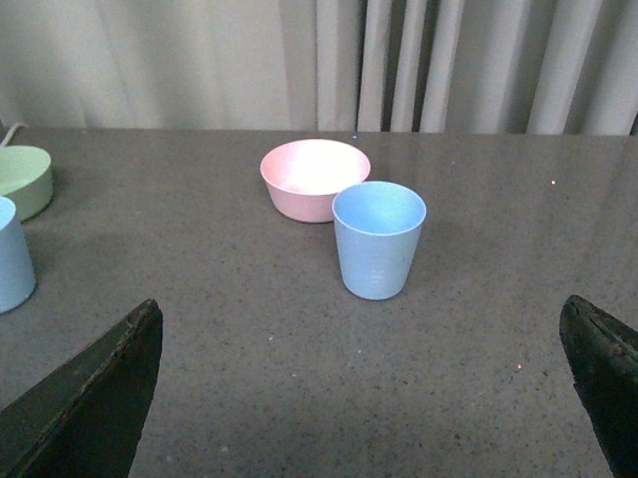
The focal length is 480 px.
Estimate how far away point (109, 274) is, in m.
0.447
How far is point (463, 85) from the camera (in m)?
0.667
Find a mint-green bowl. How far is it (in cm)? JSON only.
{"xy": [13, 172], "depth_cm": 57.7}
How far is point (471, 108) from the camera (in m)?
0.693
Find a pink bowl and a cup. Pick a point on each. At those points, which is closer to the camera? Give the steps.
Pink bowl: pixel (304, 172), depth ≈ 57.6 cm
Cup: pixel (377, 214), depth ≈ 43.6 cm
Compare the depths: 43.6 < 57.6
Closer to the camera: cup
